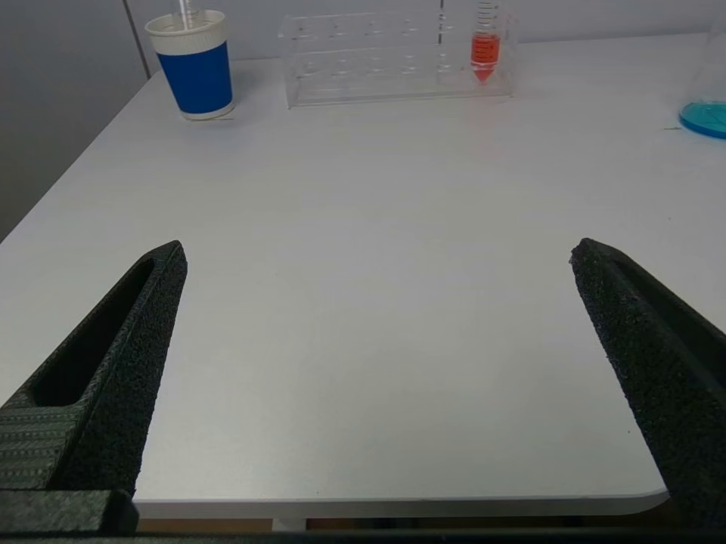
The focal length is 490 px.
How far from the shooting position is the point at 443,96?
1.706 ft

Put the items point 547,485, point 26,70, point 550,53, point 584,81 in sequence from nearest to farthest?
1. point 547,485
2. point 584,81
3. point 550,53
4. point 26,70

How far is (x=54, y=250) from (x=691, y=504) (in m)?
0.396

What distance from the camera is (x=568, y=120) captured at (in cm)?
46.0

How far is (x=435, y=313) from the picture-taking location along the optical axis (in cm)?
28.5

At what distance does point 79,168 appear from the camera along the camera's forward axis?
0.449 meters

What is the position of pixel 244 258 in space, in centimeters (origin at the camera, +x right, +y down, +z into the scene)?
(-8.1, -0.9, 33.1)

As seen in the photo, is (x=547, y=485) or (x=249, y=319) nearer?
(x=547, y=485)

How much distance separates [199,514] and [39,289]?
0.674ft

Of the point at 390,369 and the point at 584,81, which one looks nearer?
the point at 390,369

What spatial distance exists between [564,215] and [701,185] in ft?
0.363

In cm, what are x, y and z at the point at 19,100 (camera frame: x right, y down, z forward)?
(-55.1, -27.6, 75.2)

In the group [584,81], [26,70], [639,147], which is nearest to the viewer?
[639,147]

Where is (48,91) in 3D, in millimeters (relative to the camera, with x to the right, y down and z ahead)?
(-497, -286, 742)

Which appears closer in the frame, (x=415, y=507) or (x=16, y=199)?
(x=415, y=507)

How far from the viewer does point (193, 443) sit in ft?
0.754

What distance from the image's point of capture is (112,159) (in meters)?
0.458

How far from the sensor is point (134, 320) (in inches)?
3.52

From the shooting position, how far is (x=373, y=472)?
0.706 feet

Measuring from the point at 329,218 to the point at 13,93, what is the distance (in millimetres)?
697

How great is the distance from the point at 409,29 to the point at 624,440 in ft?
1.884

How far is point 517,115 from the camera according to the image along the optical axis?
18.74 inches

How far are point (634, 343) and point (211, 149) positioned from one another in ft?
1.419
